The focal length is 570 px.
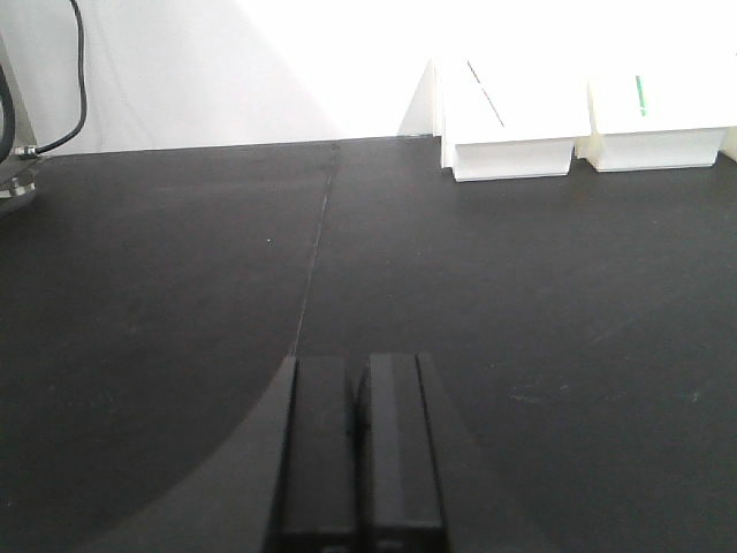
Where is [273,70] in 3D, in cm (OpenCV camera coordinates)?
(-11.8, -25.8, 81.5)

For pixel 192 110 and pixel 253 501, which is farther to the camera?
pixel 192 110

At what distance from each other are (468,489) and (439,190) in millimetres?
583

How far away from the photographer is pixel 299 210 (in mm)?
628

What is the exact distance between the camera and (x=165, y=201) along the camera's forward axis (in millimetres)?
682

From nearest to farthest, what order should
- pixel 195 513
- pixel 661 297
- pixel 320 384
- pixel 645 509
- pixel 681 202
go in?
1. pixel 195 513
2. pixel 320 384
3. pixel 645 509
4. pixel 661 297
5. pixel 681 202

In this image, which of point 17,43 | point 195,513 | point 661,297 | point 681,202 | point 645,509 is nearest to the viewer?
point 195,513

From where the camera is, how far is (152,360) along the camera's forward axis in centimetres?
40.5

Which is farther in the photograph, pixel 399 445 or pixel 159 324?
pixel 159 324

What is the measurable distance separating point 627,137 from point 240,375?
492 millimetres

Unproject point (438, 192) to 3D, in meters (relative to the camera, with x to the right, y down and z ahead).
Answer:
(0.093, -0.066, 0.640)

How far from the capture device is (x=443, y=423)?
91mm

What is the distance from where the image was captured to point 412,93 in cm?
82.6

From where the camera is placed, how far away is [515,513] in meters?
0.073

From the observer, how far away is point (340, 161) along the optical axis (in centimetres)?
75.8

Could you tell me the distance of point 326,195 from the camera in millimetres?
660

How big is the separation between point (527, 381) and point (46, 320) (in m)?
0.373

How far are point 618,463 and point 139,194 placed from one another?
604mm

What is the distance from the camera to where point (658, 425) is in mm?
316

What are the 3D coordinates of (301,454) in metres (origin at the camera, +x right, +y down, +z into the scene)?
(-0.008, 0.031, 0.086)

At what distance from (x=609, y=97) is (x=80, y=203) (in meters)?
0.626

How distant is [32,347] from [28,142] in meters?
0.400

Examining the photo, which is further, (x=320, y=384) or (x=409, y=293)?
(x=409, y=293)
